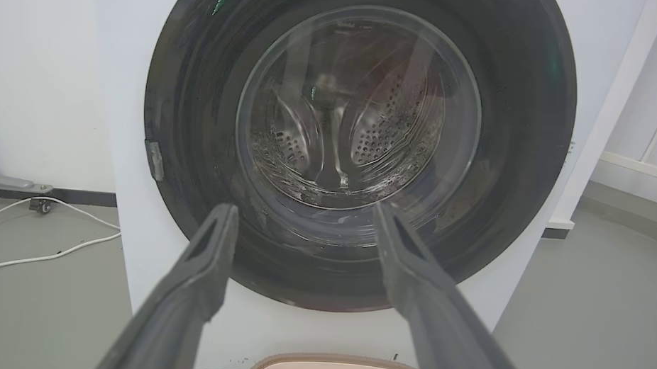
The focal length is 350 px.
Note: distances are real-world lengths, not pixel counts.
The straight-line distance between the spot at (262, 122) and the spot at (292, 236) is 6.4in.
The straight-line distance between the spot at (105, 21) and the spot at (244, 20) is 6.0in.
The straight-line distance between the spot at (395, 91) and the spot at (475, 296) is 14.0in.
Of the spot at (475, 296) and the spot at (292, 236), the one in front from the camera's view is the spot at (292, 236).
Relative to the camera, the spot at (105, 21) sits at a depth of 14.0in.
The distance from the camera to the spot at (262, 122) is 17.5in.
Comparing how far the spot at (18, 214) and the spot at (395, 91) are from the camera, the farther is the spot at (18, 214).
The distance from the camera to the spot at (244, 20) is 13.8in.
